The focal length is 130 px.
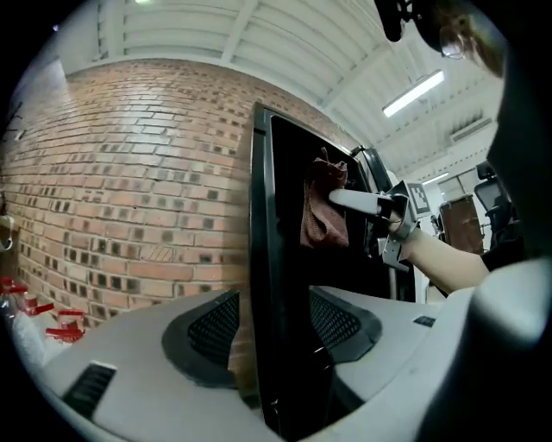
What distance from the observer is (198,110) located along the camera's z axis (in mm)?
533

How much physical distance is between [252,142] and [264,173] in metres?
0.060

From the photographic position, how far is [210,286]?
0.388 m

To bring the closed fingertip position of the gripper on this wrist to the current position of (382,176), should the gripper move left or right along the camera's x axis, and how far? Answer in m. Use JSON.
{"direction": "right", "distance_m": 0.301}

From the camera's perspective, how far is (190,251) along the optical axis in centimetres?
38.6

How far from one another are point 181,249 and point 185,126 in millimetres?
577

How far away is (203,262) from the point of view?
397 mm

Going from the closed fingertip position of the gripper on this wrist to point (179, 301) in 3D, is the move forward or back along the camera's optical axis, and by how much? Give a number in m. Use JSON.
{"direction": "back", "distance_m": 0.041}

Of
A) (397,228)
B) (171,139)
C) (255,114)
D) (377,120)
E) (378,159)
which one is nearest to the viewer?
(397,228)

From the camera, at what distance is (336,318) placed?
7.0 cm

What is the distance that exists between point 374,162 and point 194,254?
65.2cm

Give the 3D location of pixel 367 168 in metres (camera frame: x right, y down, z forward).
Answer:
(0.286, -0.157, 0.344)

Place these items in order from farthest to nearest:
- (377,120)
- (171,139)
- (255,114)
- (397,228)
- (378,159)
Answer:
(377,120), (171,139), (378,159), (255,114), (397,228)

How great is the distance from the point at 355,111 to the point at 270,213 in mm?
2657

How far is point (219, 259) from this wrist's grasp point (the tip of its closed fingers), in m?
0.387

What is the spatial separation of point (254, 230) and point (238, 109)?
916 mm

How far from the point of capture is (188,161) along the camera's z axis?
45.5cm

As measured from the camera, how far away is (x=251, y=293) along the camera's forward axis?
119mm

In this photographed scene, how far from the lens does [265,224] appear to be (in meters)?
0.143

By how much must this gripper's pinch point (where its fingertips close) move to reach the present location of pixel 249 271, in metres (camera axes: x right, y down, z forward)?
(-0.035, 0.001, 0.017)

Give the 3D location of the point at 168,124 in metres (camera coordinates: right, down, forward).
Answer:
(-0.522, -0.457, 0.438)

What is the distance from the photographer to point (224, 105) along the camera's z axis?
0.625m

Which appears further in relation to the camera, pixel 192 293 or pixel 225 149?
pixel 225 149

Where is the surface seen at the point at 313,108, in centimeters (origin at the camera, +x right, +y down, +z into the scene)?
(45.8, -136.4, 128.7)

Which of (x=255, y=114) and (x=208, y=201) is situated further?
(x=208, y=201)

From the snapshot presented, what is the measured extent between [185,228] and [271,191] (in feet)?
1.294

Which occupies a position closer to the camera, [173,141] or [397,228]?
[397,228]
